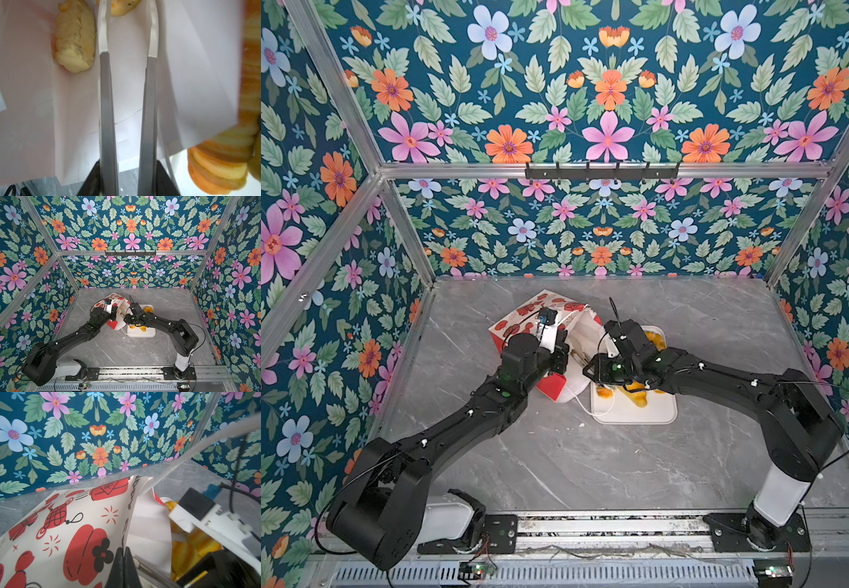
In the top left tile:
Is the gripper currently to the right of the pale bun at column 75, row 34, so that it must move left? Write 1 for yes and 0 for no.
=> 1
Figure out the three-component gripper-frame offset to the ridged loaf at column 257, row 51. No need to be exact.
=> right by 101 mm / up by 61 mm / forward by 46 mm
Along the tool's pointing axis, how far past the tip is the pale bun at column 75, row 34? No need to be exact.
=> 125 mm
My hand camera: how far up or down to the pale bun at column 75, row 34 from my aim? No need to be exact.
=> up by 63 mm
